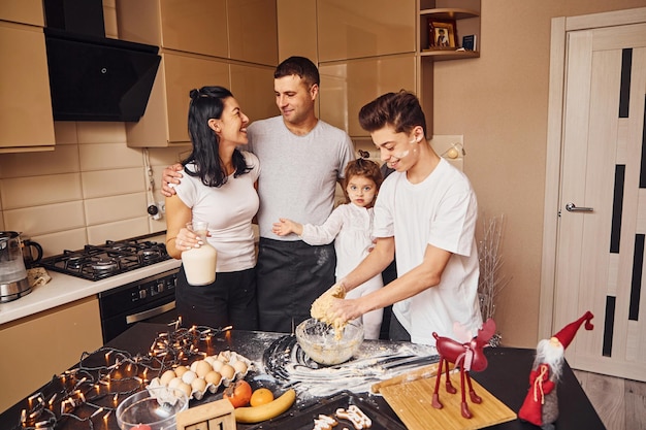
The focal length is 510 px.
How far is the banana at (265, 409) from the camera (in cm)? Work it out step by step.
Edges: (235, 419), (296, 397)
Physical span ≈ 14.9 cm
Span in the image = √((296 - 235)² + (419 - 397)²) = 65 px
Depth = focal length · physical span / span in the image = 510 · 14.9 / 65 = 116.9 cm
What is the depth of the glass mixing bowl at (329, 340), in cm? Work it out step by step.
Edges: (295, 336), (362, 343)
Physical span ≈ 19.6 cm
Span in the image = √((362 - 295)² + (343 - 336)²) = 67 px
Depth = focal length · physical span / span in the image = 510 · 19.6 / 67 = 149.2 cm
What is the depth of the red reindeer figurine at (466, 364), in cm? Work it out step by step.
Edges: (488, 318), (469, 418)
Physical span ≈ 22.8 cm
Span in the image = √((488 - 469)² + (418 - 318)²) = 102 px
Depth = focal length · physical span / span in the image = 510 · 22.8 / 102 = 114.0 cm
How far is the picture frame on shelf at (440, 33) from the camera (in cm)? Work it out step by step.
Edges: (442, 20), (442, 50)
Physical span ≈ 18.5 cm
Span in the image = 50 - 20 = 30 px
Depth = focal length · physical span / span in the image = 510 · 18.5 / 30 = 314.5 cm
